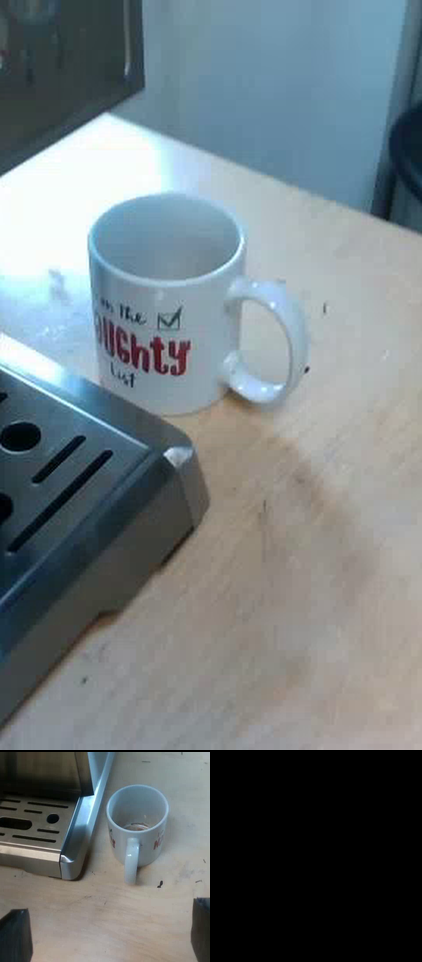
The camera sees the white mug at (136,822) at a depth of 43.0 centimeters.
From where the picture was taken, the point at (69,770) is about 39.6 centimeters away.
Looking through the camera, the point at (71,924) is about 37.9 centimeters away.
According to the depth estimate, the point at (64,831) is 39.1 centimeters from the camera.
